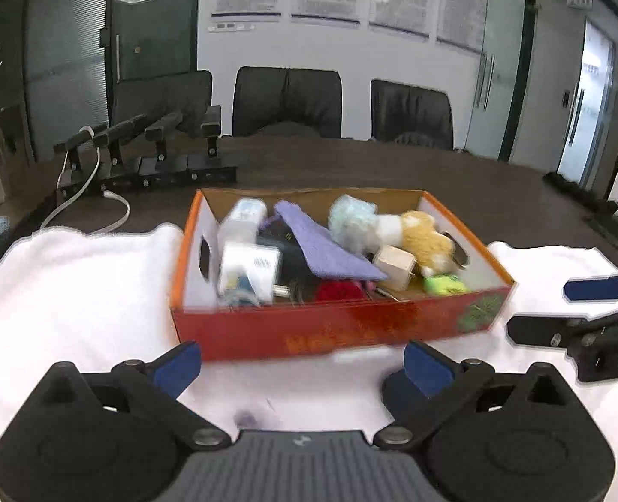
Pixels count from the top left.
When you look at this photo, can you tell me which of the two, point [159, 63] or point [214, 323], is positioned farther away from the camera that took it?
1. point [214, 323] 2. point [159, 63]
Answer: 2
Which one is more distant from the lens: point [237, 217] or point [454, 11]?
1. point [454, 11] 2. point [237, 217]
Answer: 1
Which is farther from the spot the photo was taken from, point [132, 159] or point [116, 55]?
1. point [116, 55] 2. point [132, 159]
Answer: 1
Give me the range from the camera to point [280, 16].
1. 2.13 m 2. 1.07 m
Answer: 1
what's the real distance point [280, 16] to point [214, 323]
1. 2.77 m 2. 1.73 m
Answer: 1
